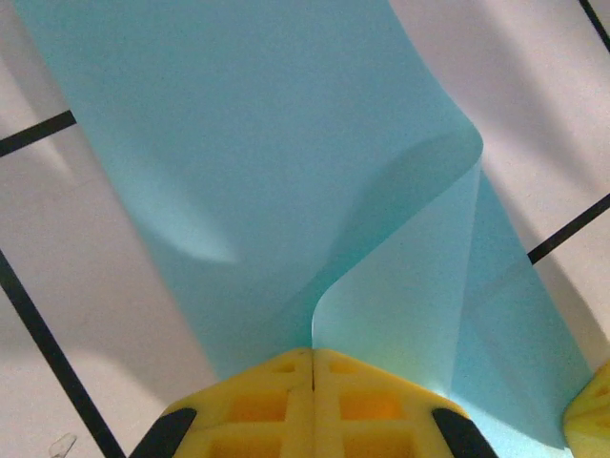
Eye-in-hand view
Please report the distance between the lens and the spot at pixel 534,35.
12.8 centimeters
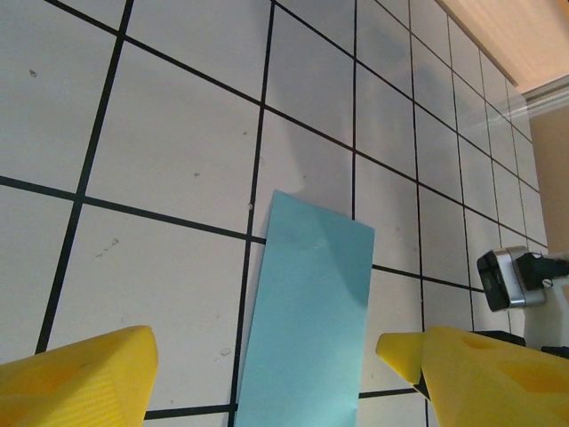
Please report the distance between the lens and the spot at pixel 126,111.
19.5 centimeters
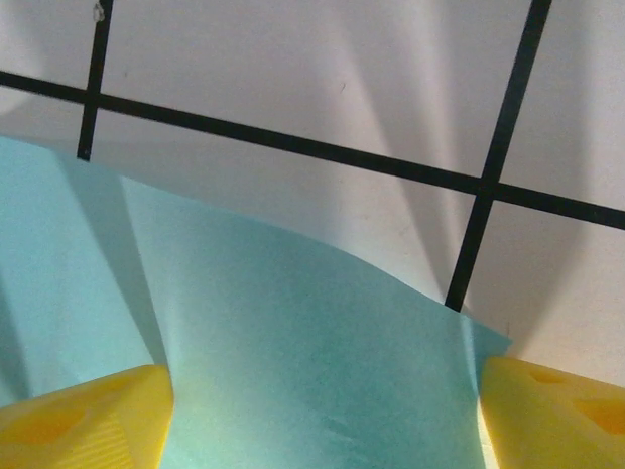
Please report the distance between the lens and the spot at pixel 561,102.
8.4 centimeters
